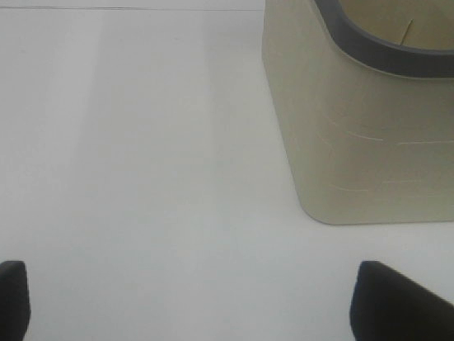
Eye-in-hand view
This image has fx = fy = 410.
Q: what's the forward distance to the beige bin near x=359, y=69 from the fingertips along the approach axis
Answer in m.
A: 0.173 m in the pointing direction.
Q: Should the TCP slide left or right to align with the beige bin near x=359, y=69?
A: Confirmed: right.
